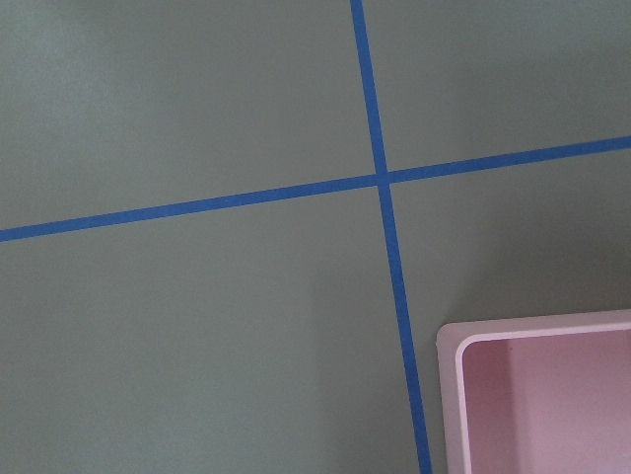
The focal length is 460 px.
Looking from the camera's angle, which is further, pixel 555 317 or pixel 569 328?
pixel 555 317

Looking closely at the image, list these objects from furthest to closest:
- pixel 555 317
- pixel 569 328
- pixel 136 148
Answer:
pixel 136 148 → pixel 555 317 → pixel 569 328

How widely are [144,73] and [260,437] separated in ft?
1.073

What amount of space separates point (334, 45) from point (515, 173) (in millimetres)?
186

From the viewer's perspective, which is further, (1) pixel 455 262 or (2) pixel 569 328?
(1) pixel 455 262

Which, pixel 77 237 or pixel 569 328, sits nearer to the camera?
pixel 569 328

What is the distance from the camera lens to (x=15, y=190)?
0.402m

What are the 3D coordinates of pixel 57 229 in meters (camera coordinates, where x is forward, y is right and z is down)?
(0.399, -0.225, -0.009)

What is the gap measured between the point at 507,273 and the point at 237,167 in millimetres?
242

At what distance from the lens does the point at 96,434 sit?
391mm

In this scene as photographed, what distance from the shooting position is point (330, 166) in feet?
1.274

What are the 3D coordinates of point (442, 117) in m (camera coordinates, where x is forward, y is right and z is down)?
(0.385, 0.106, -0.103)

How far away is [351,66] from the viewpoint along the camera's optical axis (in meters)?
0.390

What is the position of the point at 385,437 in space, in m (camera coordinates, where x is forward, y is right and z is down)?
(0.379, 0.058, 0.163)

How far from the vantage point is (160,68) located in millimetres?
398

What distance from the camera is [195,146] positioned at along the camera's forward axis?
0.395 metres

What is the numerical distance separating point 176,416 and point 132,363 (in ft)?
0.191

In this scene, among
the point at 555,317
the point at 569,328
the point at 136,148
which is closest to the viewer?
the point at 569,328

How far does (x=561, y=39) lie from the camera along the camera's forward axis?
38.2cm

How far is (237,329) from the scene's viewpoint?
1.272ft

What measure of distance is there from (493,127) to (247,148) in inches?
8.15

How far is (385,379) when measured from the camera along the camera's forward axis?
380mm
